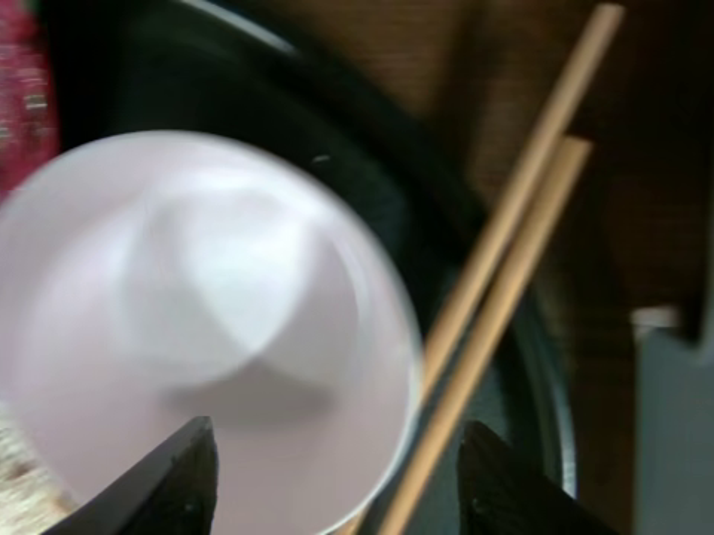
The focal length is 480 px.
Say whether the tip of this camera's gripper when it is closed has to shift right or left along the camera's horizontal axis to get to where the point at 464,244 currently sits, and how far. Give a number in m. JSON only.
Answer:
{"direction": "right", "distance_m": 0.039}

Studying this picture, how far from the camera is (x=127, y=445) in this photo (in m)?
0.150

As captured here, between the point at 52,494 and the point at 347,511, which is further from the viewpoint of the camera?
the point at 52,494

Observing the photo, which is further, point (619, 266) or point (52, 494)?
point (52, 494)

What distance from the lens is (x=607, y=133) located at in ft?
0.490

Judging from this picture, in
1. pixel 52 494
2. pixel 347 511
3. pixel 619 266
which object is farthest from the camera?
pixel 52 494

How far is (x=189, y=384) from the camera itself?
165mm

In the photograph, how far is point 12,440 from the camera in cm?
17.9

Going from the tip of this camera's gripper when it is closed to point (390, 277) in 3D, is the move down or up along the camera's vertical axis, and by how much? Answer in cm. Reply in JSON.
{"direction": "up", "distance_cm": 3.1}

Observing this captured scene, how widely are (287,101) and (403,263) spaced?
63 mm

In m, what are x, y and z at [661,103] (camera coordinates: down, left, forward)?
(-0.048, -0.089, 0.146)

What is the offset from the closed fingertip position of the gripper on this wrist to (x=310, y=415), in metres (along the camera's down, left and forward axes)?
(0.015, 0.010, 0.065)

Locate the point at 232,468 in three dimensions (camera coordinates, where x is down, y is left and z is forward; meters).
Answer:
(0.065, 0.040, 0.153)

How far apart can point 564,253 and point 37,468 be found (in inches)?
8.31

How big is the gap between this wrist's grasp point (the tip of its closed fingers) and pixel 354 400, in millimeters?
59

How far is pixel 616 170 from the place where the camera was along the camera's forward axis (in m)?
0.152

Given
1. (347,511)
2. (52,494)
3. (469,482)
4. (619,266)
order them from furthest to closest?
(52,494) → (619,266) → (347,511) → (469,482)

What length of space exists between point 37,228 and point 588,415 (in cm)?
18.5

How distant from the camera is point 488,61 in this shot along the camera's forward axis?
0.147m

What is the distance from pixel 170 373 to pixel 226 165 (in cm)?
7.5

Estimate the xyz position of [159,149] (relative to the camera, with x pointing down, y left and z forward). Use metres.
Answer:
(-0.032, 0.054, 0.128)

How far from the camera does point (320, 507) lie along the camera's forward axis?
5.52 inches

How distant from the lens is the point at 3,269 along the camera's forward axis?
0.123 metres

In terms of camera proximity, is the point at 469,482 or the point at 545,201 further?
the point at 545,201

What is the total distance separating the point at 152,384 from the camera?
0.161 m

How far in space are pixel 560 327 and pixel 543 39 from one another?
0.091 m

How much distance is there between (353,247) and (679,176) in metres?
0.101
